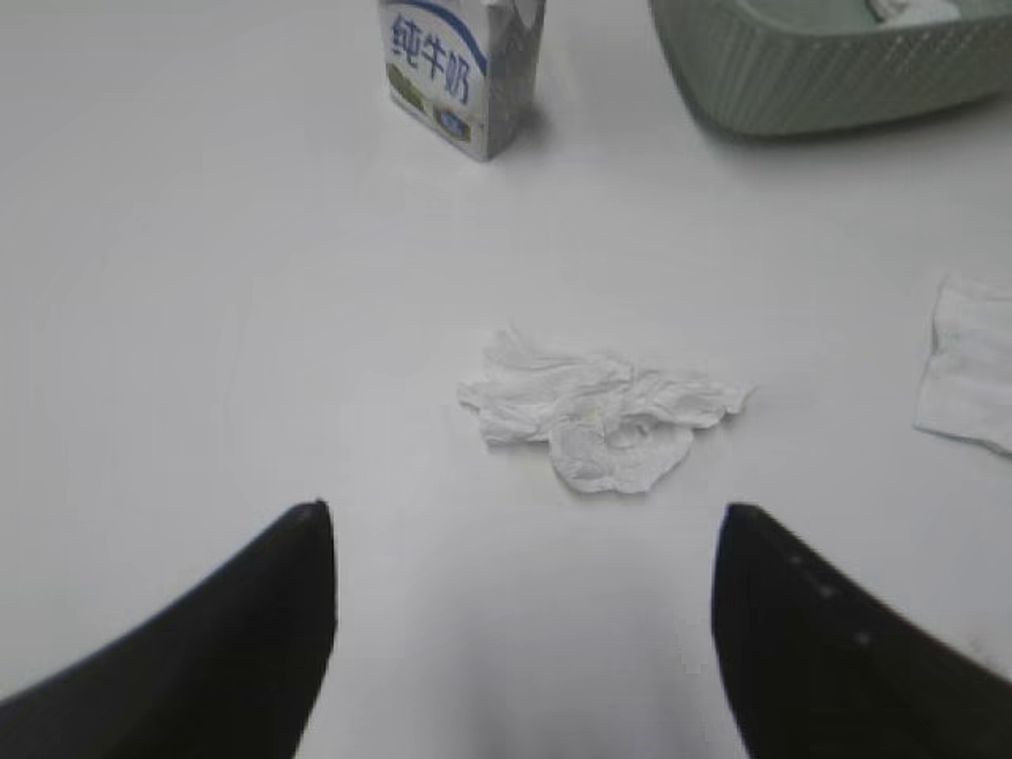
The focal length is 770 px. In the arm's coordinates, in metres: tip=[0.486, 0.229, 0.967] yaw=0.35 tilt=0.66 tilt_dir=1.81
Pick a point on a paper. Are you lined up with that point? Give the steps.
Paper: at (617, 422)
Where the gripper would land, going straight down: (470, 583)
Gap right in the image ≈ 0.059 m
Gap up in the image ≈ 0.066 m
Image right, in the arm's axes = (cos(yaw), sin(yaw)) = (cos(0.35), sin(0.35)) = (0.939, 0.343)
Image up, in the arm's axes = (-sin(yaw), cos(yaw)) = (-0.343, 0.939)
Move = gap right × image right + gap up × image up = 0.059 × (0.939, 0.343) + 0.066 × (-0.343, 0.939) = (0.033, 0.082) m
New position = tip + move = (0.486, 0.229) + (0.033, 0.082) = (0.519, 0.311) m
Distance to move = √(0.033² + 0.082²) = 0.088 m
Lined up (within 0.02 m)? 0.088 ≥ 0.02, so no
